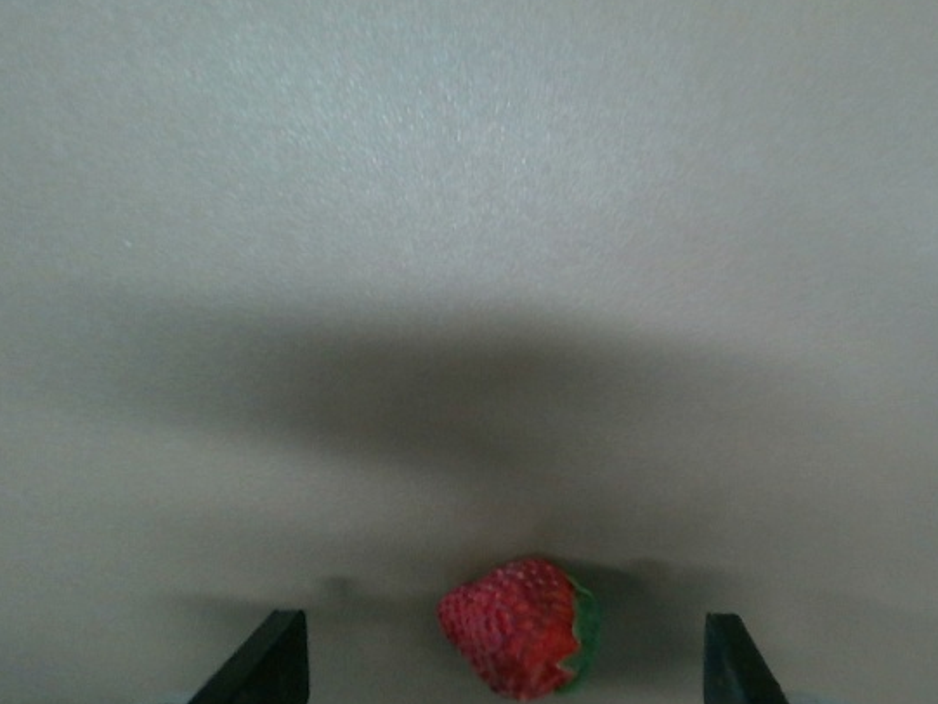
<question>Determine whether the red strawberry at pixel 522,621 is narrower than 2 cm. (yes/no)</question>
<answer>No</answer>
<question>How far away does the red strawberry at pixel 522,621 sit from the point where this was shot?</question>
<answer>~14.8 cm</answer>
